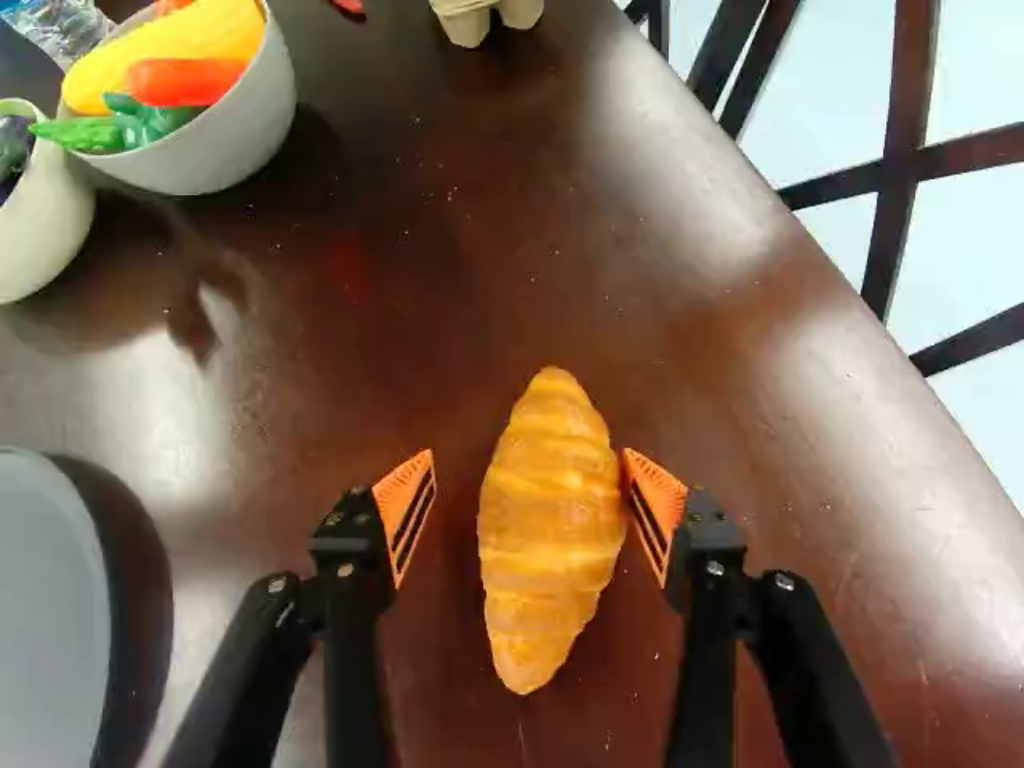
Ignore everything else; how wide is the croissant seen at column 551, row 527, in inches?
approx. 2.6 inches
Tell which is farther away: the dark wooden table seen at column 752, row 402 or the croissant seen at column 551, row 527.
the dark wooden table
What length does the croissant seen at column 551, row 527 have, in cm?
approx. 13.9 centimeters
